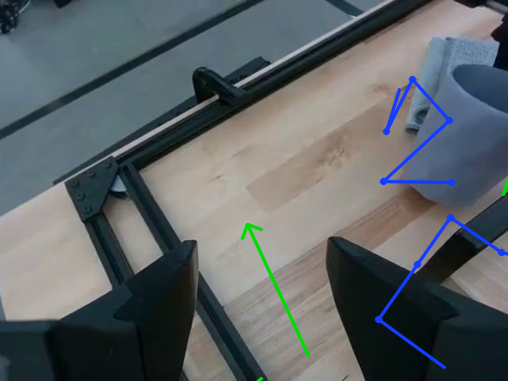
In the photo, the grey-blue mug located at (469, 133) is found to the right of the gripper.
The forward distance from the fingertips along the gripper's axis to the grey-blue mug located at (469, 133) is 6 inches.
